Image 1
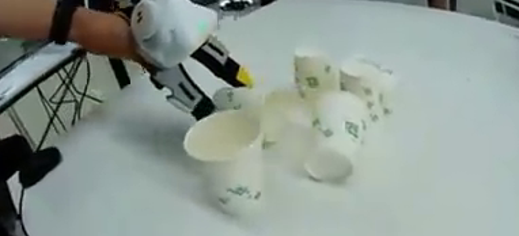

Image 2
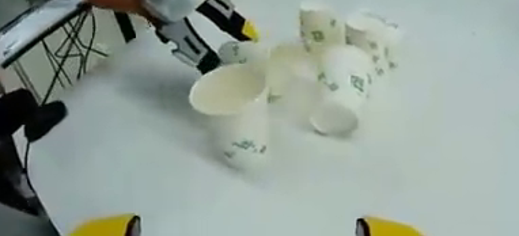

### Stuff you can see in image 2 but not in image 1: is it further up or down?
down

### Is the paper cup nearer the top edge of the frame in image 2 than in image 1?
yes

